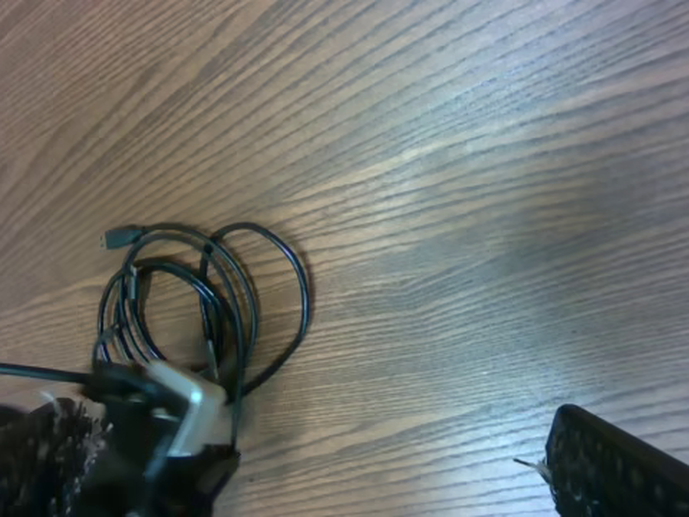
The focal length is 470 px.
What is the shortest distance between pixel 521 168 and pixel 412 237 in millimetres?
71

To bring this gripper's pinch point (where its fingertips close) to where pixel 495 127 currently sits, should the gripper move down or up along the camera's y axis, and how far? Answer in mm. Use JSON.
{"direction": "up", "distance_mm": 105}

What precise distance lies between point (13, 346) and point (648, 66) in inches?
21.75

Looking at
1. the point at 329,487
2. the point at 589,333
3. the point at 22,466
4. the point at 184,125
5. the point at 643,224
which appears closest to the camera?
the point at 22,466

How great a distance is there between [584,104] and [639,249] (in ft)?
0.259

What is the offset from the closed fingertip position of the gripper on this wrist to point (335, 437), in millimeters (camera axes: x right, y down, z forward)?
(-3, 95, 244)

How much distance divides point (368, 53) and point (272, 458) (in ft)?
0.985

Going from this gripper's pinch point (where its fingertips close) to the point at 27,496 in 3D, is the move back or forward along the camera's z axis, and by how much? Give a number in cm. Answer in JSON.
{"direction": "back", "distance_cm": 2.3}

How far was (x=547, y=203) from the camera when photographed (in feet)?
0.828

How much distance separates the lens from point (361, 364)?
316mm

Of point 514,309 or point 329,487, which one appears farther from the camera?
point 329,487

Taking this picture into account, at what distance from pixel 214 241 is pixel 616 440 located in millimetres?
287

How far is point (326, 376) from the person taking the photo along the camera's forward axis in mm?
328

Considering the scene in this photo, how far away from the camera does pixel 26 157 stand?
37.7 centimetres

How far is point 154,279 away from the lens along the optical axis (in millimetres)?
361

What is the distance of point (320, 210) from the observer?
0.298 m

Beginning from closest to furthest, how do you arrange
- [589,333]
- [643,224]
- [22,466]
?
1. [22,466]
2. [643,224]
3. [589,333]

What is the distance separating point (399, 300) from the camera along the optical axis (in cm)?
29.5

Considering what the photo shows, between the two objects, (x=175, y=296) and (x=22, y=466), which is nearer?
(x=22, y=466)

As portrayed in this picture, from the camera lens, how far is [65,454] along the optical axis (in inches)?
3.21

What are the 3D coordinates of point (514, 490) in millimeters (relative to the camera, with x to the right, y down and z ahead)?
(108, 148, 301)

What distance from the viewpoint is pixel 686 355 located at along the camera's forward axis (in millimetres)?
248

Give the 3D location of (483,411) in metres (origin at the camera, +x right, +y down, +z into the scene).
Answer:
(0.086, 0.095, 0.294)

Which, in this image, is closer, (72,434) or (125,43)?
(72,434)

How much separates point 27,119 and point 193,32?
0.177m

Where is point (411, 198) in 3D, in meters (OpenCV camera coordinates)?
(0.039, -0.035, 0.277)

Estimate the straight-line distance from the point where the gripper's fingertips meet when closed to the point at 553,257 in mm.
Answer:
204
